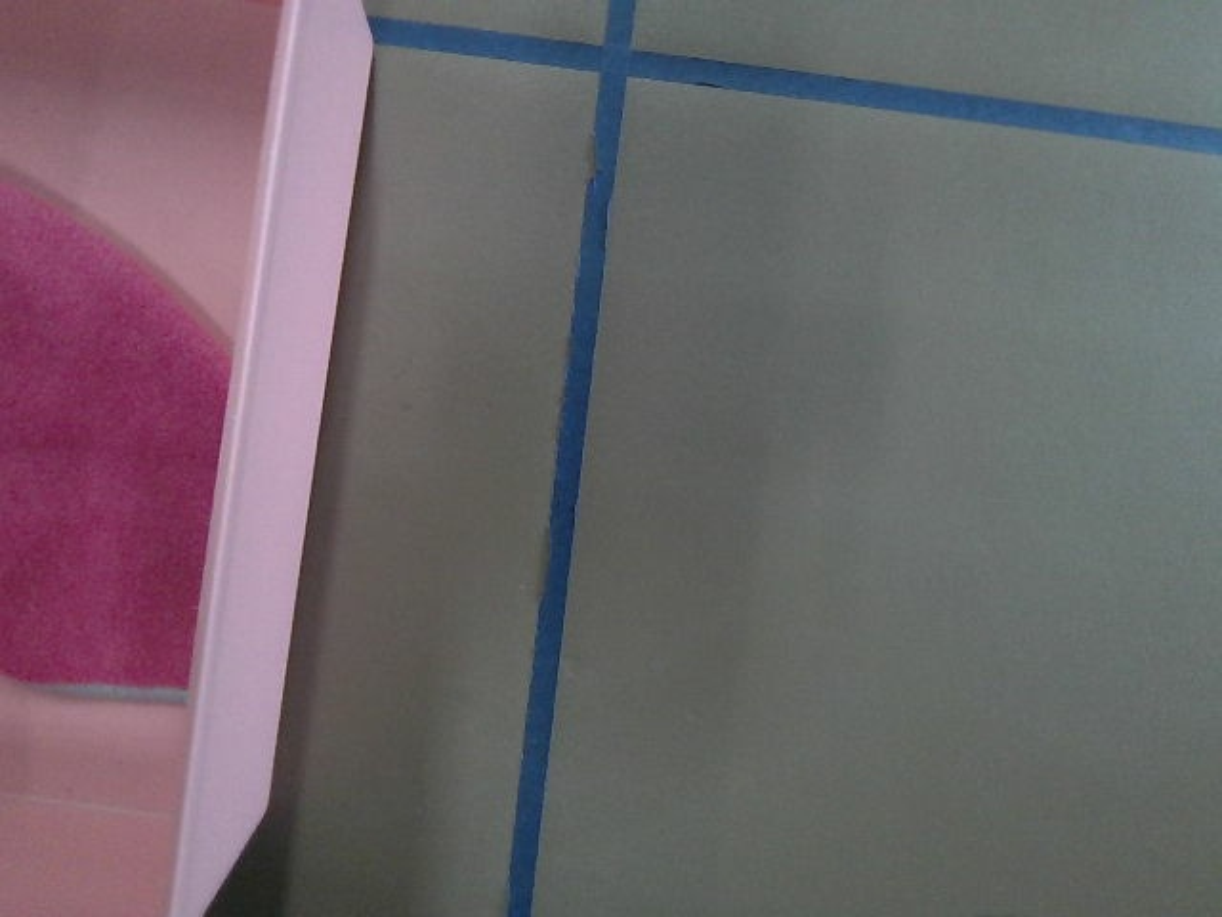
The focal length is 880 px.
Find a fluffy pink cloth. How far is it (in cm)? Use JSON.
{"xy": [111, 377], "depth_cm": 32.4}
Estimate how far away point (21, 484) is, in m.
0.32
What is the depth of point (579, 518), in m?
0.34
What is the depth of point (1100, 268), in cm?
34.2
